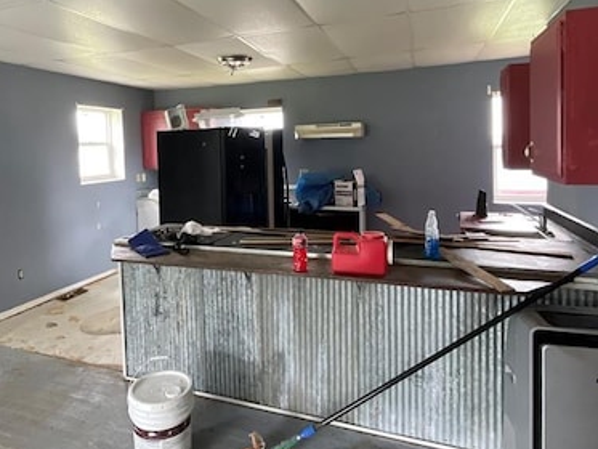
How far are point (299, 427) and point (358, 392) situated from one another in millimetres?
381

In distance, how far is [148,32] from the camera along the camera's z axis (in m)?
2.84

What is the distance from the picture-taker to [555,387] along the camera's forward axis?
5.59 ft

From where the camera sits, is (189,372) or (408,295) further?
(189,372)

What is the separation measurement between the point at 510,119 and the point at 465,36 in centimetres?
102

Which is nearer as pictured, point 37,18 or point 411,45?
point 37,18

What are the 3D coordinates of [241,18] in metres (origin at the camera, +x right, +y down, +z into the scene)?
(-0.41, -1.44, 2.64)

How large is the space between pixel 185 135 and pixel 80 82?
106 inches

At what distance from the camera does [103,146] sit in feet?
17.1

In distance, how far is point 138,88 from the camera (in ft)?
18.2

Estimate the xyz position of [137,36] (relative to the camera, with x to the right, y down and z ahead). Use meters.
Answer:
(-1.27, -1.48, 2.90)

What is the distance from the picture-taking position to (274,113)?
5.41 m

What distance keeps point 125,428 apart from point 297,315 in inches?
44.9

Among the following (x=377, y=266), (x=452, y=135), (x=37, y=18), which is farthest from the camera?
(x=452, y=135)

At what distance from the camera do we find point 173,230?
8.95 feet

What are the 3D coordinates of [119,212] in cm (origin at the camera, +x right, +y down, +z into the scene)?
(-248, -19, 541)

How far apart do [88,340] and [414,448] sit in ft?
8.49

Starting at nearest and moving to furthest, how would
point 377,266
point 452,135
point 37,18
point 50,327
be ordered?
1. point 377,266
2. point 37,18
3. point 50,327
4. point 452,135

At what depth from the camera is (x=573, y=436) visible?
5.66 feet

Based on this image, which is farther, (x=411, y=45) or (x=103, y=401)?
(x=411, y=45)

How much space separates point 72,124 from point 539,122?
4.56 m

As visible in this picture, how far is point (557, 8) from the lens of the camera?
289 centimetres

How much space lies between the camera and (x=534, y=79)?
222cm
